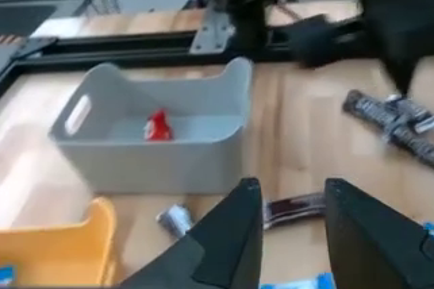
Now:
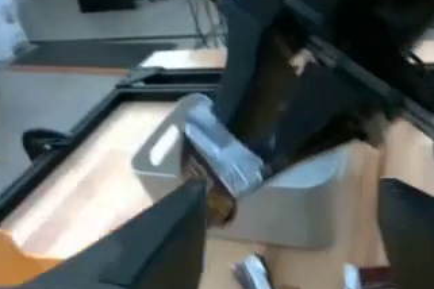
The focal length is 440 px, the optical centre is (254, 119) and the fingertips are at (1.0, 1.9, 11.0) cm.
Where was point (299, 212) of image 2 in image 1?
[212, 163]
